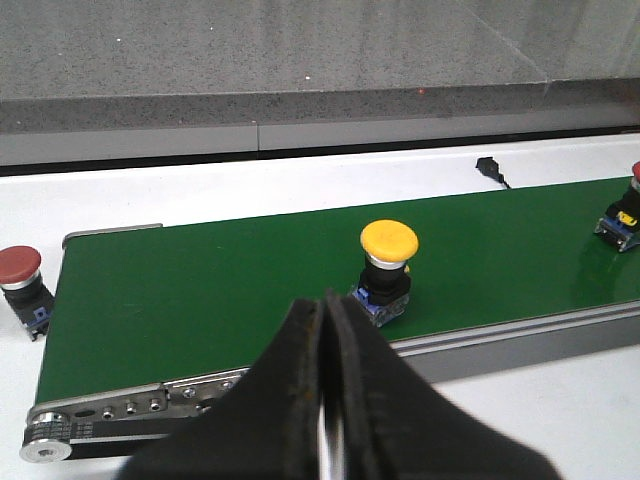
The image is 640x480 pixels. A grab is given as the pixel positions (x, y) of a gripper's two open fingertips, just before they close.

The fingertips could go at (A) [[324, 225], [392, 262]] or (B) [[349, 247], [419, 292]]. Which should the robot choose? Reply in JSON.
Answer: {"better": "B", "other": "finger_hits_object"}

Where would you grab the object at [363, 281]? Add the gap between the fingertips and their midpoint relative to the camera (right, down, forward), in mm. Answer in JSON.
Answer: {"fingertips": [[341, 257], [426, 277]], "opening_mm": 60, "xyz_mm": [44, 34, 340]}

